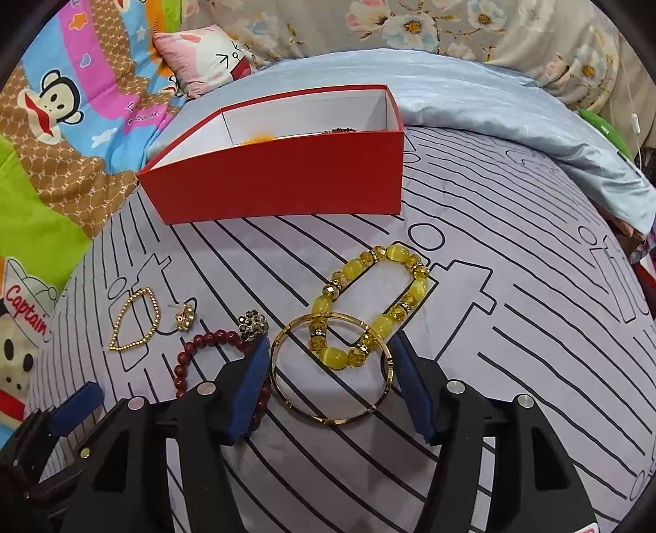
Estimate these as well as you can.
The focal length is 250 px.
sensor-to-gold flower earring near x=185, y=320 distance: 14.0 cm
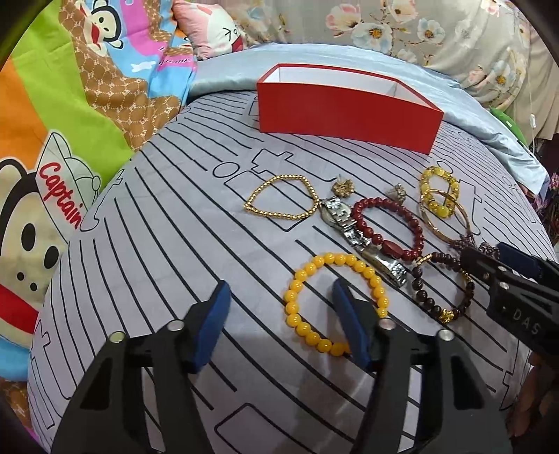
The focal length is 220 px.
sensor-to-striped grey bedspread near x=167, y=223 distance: 15.5 cm
